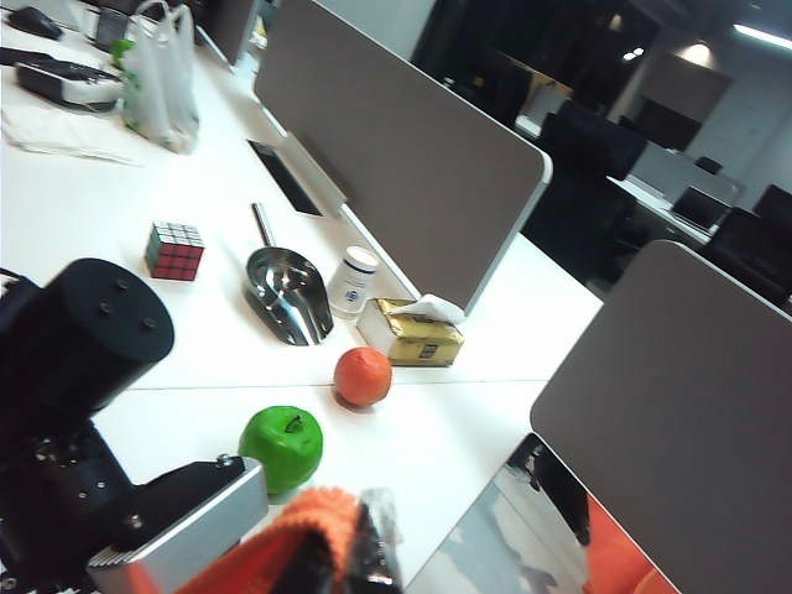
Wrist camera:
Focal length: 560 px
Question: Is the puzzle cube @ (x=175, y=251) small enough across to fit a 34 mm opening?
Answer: No.

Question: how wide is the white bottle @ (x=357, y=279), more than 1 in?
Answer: Yes.

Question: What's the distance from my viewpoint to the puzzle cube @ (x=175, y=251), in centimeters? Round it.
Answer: About 75 cm.

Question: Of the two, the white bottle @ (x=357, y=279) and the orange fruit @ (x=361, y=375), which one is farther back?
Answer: the white bottle

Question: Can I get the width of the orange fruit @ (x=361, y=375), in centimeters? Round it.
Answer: roughly 7 cm

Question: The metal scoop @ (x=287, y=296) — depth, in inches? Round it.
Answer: 32 in, roughly.

